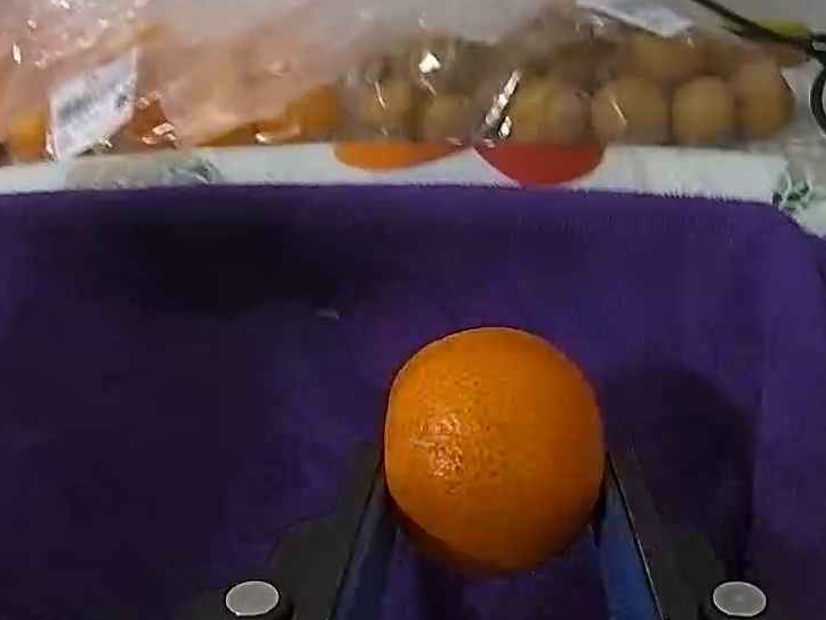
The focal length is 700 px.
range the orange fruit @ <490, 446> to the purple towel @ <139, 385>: 136 millimeters
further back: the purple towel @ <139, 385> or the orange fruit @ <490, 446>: the purple towel
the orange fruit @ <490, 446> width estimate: 34 millimeters
